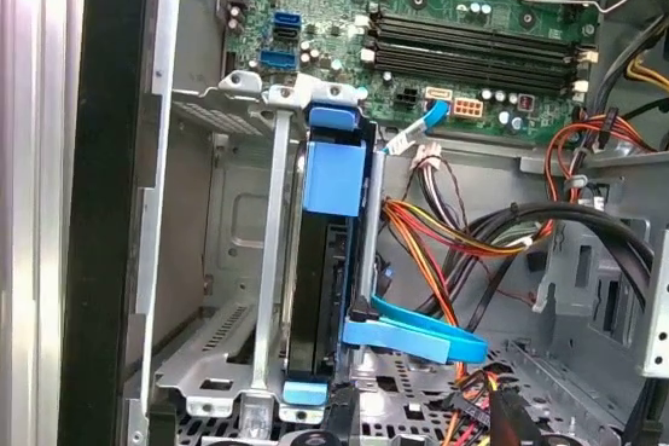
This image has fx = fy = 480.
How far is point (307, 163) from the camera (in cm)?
18.0
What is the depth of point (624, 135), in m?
0.297
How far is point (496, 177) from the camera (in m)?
0.345
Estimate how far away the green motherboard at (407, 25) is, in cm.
31.3
